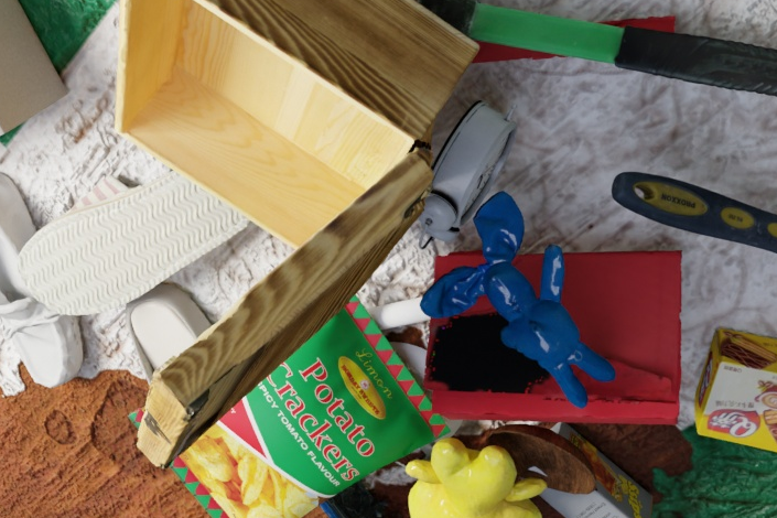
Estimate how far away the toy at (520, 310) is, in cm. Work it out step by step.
Opposite edges: (449, 272), (615, 378)
Physical size across the line of sight: about 15.3 cm
Apparent size = sqrt((615 - 449)^2 + (378 - 272)^2) = 197 px
Focal length: about 1010 px
Distance = focal length * physical size / apparent size = 1010 * 15.3 / 197 = 78.4 cm
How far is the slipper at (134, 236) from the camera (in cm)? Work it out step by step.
Opposite edges: (33, 298), (205, 190)
Physical size across the line of sight: about 19.9 cm
Apparent size = sqrt((205 - 33)^2 + (298 - 190)^2) = 203 px
Distance = focal length * physical size / apparent size = 1010 * 19.9 / 203 = 99.0 cm
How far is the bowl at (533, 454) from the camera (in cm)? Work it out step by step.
Opposite edges: (483, 435), (595, 487)
Physical size across the line of sight: about 11.2 cm
Apparent size = sqrt((595 - 483)^2 + (487 - 435)^2) = 123 px
Distance = focal length * physical size / apparent size = 1010 * 11.2 / 123 = 92.0 cm
